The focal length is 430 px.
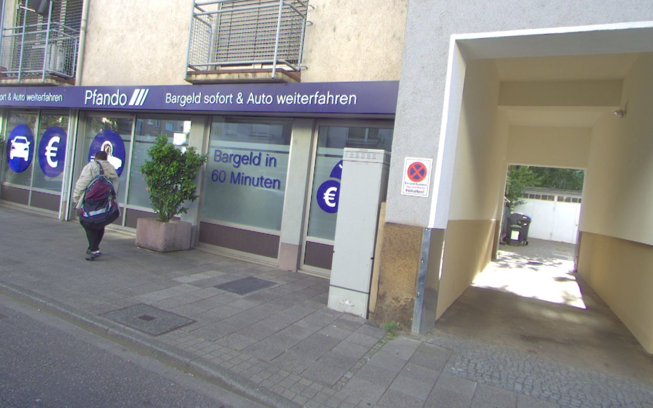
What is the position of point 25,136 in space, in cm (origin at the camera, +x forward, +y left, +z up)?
(1039, 764, 165)

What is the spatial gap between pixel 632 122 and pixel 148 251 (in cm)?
840

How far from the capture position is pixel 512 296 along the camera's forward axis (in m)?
7.65

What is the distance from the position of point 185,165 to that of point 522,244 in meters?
18.6

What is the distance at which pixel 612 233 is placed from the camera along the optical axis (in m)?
8.02

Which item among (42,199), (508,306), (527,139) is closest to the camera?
(508,306)

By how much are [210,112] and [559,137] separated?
35.5ft

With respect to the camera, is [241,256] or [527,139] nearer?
[241,256]

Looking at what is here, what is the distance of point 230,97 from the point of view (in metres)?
6.96

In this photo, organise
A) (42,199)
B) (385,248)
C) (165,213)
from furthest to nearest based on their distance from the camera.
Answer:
(42,199)
(165,213)
(385,248)

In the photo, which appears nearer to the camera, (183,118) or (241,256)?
(241,256)

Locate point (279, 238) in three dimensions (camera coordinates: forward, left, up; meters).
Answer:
(7.11, 0.80, -0.56)

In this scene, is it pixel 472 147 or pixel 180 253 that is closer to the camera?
pixel 472 147

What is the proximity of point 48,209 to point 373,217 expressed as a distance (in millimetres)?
8743

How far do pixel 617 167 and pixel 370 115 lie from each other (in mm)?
5328

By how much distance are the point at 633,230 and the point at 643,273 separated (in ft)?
2.53

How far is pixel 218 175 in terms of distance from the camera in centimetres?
796

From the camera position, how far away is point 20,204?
1032 cm

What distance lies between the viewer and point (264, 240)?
721 centimetres

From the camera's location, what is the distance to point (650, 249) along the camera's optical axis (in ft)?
18.7

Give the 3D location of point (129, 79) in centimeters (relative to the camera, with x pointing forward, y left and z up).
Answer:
(869, 413, 251)

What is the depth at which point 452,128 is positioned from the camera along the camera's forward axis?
469 cm

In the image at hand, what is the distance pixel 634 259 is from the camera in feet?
21.4
